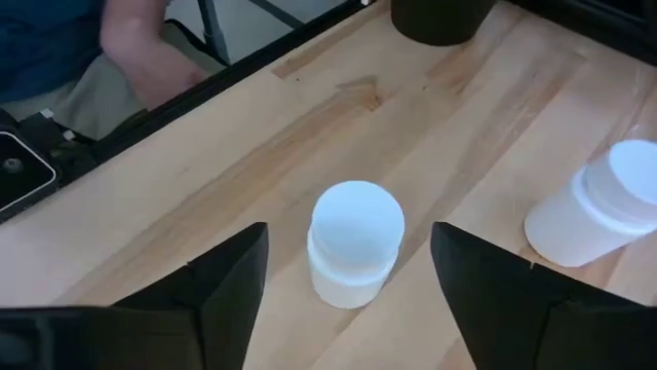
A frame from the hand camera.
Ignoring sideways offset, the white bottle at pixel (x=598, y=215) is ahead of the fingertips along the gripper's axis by 0.041 metres.
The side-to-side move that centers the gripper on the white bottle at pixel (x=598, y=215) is 0.115 metres right.
